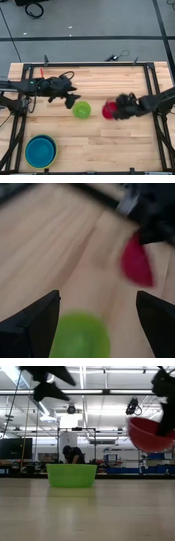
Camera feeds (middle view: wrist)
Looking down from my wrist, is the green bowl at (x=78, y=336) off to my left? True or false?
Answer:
true
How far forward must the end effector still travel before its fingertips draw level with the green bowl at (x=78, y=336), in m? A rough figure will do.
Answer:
0.16 m
